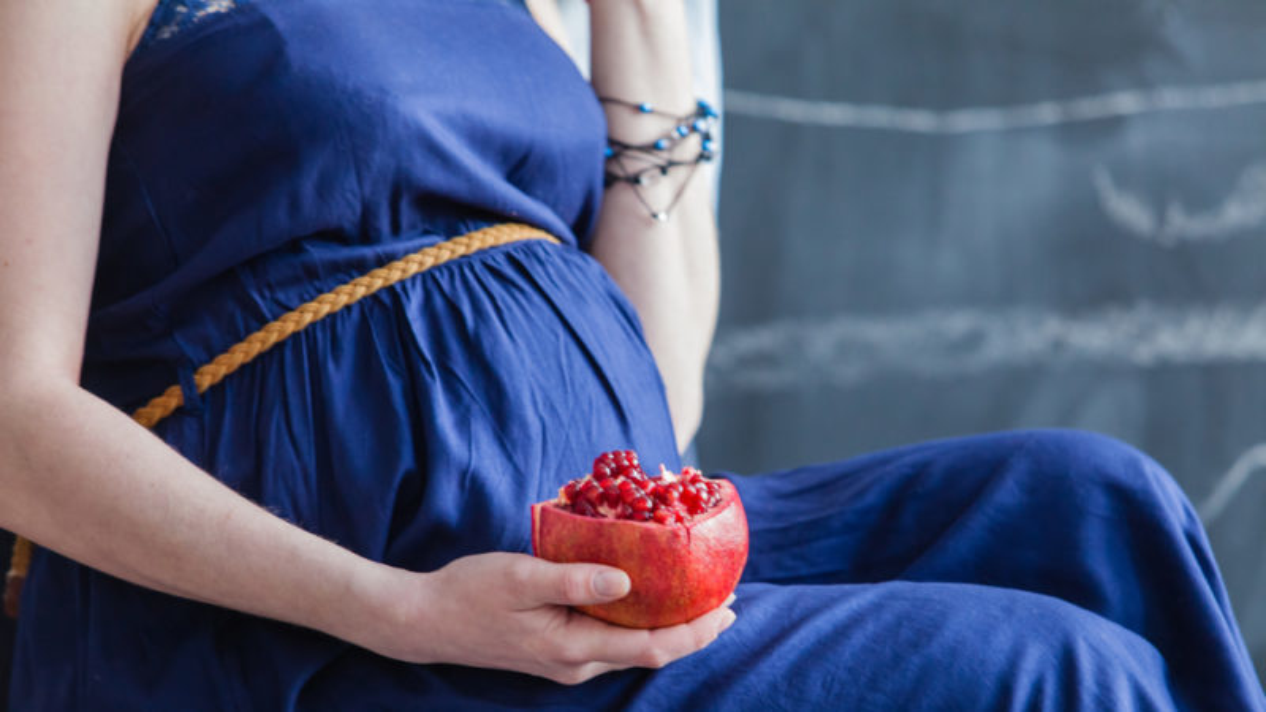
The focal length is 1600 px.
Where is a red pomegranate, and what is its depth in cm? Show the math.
Location: (648, 538)
Edges: (532, 505), (742, 565)
Size in pixels = sqrt((742 - 532)^2 + (565 - 505)^2) = 218 px
Real size ≈ 8.3 cm
Distance from the camera = focal length * real size / size in pixels = 1600 * 8.3 / 218 = 60.9 cm
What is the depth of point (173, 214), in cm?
69.1
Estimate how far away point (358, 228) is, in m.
0.707
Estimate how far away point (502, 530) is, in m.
0.666
